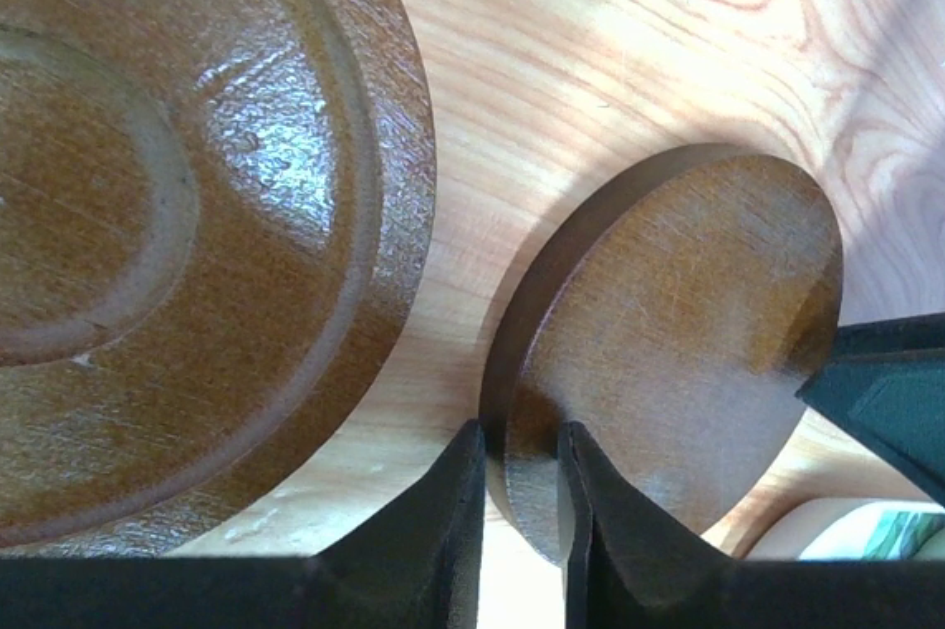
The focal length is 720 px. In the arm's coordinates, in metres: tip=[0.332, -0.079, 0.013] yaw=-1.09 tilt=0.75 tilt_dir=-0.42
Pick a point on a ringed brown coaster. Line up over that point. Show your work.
Ringed brown coaster: at (667, 325)
Going straight down, the gripper lands at: (529, 430)
Error right in the picture: about 0.034 m
Error up in the picture: about 0.017 m
Picture right, in the arm's axes = (cos(yaw), sin(yaw)) = (cos(-1.09), sin(-1.09)) = (0.462, -0.887)
Picture up, in the arm's axes = (-sin(yaw), cos(yaw)) = (0.887, 0.462)
Move = error right * picture right + error up * picture up = 0.034 * (0.462, -0.887) + 0.017 * (0.887, 0.462) = (0.031, -0.022) m
New position = tip + move = (0.332, -0.079) + (0.031, -0.022) = (0.363, -0.101) m
Length of the move = sqrt(0.031^2 + (-0.022)^2) = 0.038 m
Lined up before the move (within 0.02 m)? 0.038 >= 0.02, so no
